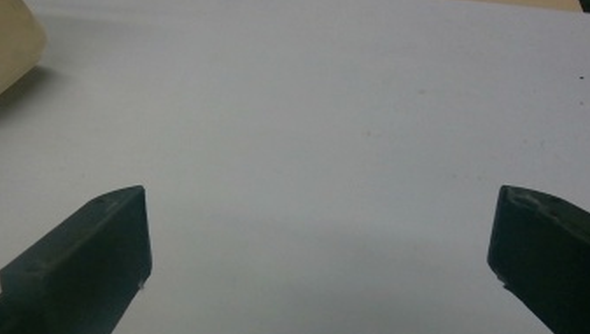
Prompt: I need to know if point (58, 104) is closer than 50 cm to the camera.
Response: yes

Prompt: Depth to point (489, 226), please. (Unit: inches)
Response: 7.1 in

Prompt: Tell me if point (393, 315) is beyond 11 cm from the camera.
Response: yes

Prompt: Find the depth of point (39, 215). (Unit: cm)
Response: 19.2 cm

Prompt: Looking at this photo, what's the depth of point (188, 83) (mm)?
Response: 256 mm

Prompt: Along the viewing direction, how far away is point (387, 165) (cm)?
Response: 20.5 cm

